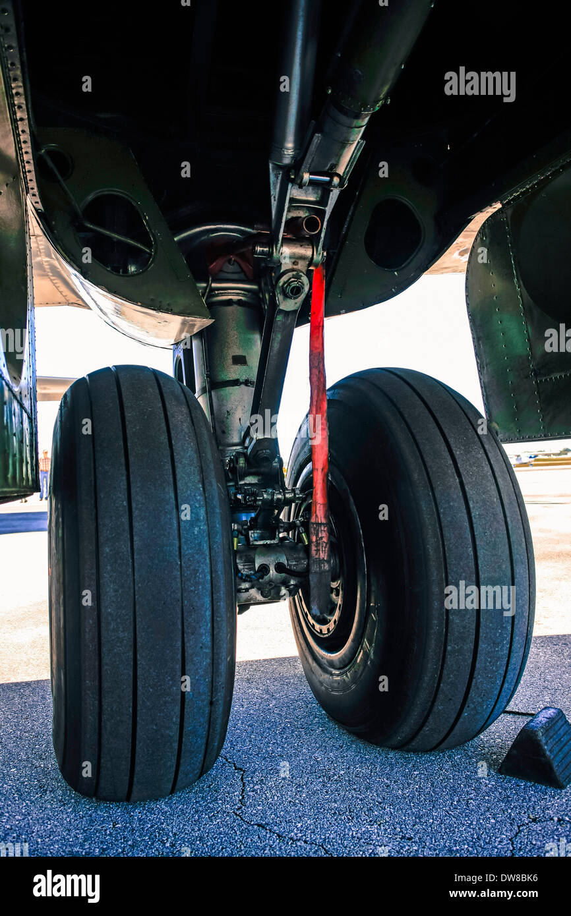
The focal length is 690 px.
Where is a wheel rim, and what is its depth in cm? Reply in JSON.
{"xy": [343, 580], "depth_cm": 158.9}
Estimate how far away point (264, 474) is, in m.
1.75
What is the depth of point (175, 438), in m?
1.28
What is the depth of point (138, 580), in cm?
117.7
